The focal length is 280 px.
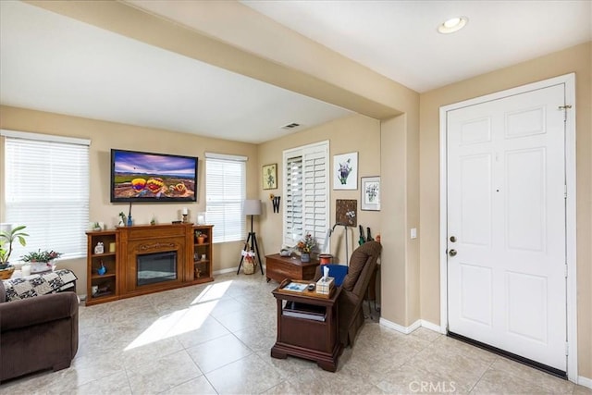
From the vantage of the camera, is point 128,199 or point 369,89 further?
point 128,199

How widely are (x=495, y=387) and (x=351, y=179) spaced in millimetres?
2665

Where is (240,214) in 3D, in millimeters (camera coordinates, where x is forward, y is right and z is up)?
(5852, -1160, -351)

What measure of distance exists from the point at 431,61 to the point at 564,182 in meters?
1.45

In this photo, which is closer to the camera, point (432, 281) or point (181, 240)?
point (432, 281)

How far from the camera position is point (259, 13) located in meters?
1.79

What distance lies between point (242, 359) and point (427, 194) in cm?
250

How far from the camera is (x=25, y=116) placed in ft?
12.1

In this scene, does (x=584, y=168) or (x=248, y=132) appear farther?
(x=248, y=132)

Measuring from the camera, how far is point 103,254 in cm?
403

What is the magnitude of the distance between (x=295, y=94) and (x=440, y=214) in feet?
6.81

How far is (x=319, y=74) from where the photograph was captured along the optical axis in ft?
7.02

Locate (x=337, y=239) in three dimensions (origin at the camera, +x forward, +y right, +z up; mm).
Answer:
(4238, 628, -635)

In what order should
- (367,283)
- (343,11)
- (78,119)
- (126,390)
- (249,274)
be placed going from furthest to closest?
(249,274) → (78,119) → (367,283) → (126,390) → (343,11)

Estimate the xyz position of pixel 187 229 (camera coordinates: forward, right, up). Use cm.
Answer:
(473, -185, -55)

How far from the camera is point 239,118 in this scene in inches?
163

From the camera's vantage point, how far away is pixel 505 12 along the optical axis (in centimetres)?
180

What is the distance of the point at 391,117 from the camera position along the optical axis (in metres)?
3.05

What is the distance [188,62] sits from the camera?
8.12ft

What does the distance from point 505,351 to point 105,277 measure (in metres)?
5.01

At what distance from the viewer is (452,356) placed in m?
2.54

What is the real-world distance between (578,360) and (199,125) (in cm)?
508

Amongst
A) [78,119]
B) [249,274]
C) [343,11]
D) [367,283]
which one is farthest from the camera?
[249,274]
